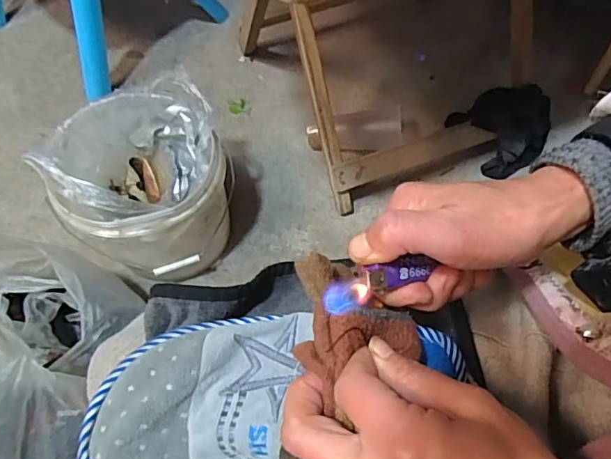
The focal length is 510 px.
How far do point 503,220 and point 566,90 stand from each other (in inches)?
41.82

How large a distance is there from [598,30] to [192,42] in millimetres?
886

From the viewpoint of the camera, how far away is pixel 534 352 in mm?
307

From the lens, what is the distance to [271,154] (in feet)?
3.407

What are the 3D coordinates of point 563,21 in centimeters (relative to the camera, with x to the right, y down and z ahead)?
(56.2, -44.6, 109.1)

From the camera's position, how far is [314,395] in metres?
0.226

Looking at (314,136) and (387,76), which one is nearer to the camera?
(314,136)

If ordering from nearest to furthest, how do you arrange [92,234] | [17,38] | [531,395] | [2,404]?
[531,395] → [2,404] → [92,234] → [17,38]

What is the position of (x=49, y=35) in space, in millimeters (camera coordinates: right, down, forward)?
(-556, -421, 1267)

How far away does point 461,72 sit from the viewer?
1152 millimetres

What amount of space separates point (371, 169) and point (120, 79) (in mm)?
606

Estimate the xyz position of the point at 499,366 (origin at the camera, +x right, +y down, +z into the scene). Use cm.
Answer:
(13.0, 9.2, 32.0)

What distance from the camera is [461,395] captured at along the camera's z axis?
0.206 metres

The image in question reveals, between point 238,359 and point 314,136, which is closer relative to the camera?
point 238,359

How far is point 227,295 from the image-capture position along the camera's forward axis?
0.344 meters

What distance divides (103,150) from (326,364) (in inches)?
30.14

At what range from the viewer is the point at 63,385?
2.089 ft

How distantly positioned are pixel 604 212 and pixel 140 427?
10.77 inches

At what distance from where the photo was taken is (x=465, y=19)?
1134mm

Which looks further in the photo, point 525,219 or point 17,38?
point 17,38

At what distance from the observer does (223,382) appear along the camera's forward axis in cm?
30.4

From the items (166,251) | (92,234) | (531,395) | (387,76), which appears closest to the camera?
(531,395)

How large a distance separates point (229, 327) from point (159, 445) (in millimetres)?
78
